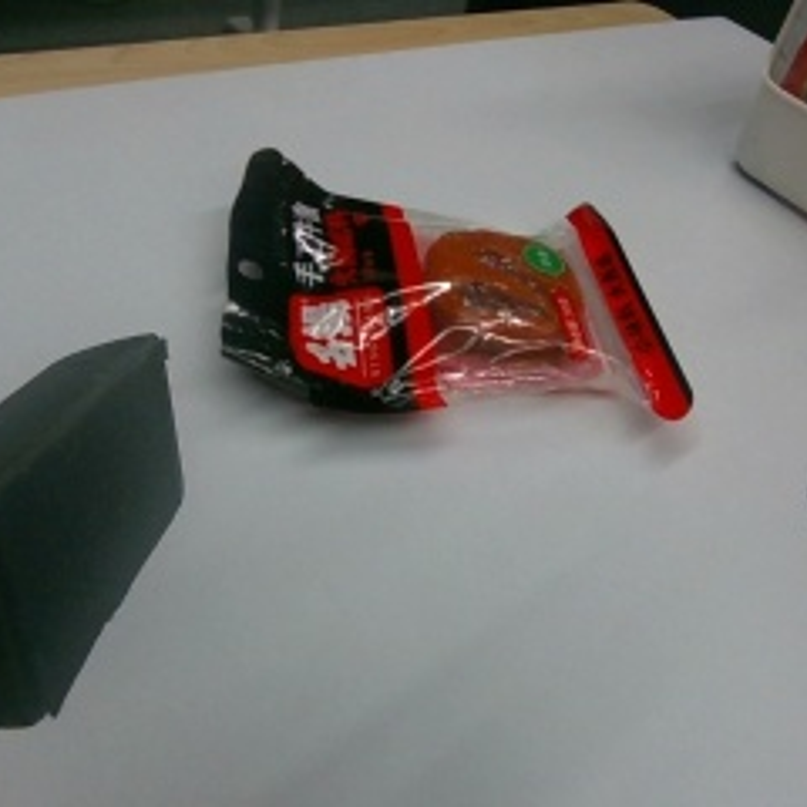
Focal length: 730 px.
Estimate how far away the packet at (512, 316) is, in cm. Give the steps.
Physical size: about 15.3 cm
Endpoints: (229, 266), (666, 344)
Apparent size = sqrt((666 - 229)^2 + (344 - 266)^2) = 444 px
Depth = focal length * physical size / apparent size = 730 * 15.3 / 444 = 25.2 cm
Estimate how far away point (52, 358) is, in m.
0.220
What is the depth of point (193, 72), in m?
0.363
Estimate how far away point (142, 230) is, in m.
0.268
